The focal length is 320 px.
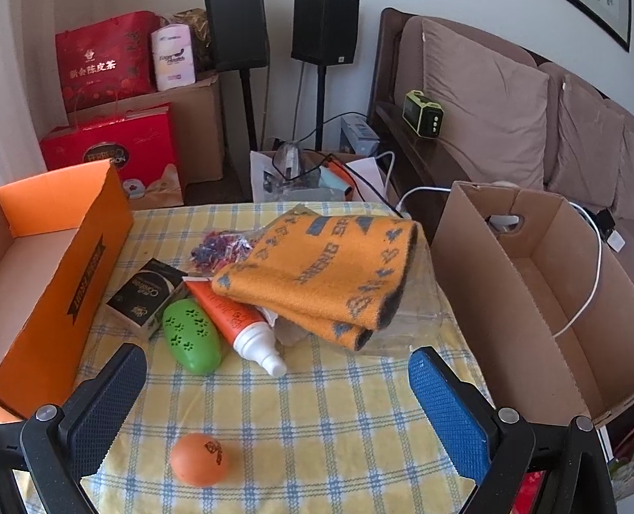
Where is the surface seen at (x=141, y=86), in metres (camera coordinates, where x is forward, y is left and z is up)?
(0.560, 0.388, 0.393)

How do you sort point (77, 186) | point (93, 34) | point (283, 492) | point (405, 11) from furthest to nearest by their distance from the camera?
point (405, 11) > point (93, 34) > point (77, 186) > point (283, 492)

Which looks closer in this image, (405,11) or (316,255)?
(316,255)

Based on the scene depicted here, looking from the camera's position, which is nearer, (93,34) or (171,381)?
(171,381)

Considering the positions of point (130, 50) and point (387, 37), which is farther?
point (387, 37)

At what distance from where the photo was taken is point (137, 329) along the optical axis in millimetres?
237

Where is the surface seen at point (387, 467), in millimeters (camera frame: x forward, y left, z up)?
(193, -57, -155)

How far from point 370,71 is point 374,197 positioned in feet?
1.789

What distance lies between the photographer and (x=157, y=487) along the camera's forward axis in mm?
160

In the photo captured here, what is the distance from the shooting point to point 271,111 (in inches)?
39.72

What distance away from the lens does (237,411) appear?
8.56 inches

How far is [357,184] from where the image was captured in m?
0.798

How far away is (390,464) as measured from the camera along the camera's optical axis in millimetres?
195

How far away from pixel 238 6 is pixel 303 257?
0.694 m

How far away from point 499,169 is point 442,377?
963 millimetres

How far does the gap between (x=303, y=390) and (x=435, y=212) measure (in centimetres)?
44.3

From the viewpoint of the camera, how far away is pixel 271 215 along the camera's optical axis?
39.9 cm

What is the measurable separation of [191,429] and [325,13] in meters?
0.928

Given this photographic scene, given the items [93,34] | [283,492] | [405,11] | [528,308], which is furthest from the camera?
[405,11]

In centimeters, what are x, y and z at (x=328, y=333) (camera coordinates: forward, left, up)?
(19.9, -0.8, -4.9)

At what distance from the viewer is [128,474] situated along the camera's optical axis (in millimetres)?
160

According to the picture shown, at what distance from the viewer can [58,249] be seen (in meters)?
0.318

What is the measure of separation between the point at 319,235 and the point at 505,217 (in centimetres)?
35.7
